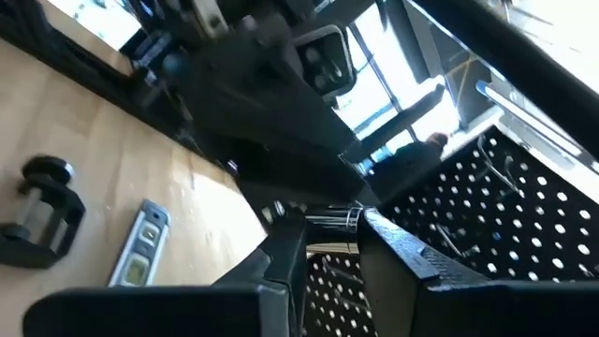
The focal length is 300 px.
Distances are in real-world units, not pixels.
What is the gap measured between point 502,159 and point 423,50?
12.125 feet

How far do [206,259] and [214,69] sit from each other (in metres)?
0.38

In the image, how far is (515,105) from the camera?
3.31 m

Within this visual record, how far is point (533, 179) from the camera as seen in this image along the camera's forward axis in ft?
1.11

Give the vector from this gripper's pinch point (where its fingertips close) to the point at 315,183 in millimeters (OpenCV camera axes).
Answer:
(-6, -13, 10)

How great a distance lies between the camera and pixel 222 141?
0.501ft

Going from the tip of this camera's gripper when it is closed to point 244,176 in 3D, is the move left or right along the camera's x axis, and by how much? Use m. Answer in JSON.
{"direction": "left", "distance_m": 0.038}

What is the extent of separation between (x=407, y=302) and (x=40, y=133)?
1.453 ft

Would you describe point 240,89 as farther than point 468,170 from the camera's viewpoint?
No

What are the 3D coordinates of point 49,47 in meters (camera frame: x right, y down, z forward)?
(-0.355, -0.169, 0.415)

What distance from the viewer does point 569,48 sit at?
2823 mm

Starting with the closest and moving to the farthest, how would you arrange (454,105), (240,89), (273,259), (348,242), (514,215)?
(273,259), (348,242), (240,89), (514,215), (454,105)

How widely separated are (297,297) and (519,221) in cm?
34.9

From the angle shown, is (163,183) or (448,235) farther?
(163,183)

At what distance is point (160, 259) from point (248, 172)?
0.31m

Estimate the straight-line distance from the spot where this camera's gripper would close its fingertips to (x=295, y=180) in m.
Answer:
0.03

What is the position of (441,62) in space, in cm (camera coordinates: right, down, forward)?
(164.6, -129.6, 365.1)

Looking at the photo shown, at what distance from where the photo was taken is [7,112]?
33.3cm

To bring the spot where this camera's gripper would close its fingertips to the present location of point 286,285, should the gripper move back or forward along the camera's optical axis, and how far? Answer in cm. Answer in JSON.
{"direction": "back", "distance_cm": 5.1}

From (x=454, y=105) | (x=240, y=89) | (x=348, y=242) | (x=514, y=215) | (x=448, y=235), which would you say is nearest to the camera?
(x=348, y=242)

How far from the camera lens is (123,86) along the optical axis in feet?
1.64

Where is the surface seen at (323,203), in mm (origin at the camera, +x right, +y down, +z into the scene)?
(7, 13, 115)

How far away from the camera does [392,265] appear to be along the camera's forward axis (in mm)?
70

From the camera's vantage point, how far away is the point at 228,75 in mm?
131

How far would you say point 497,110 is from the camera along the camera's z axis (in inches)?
147.85

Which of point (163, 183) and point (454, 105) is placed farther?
point (454, 105)

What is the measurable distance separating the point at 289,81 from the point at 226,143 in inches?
2.00
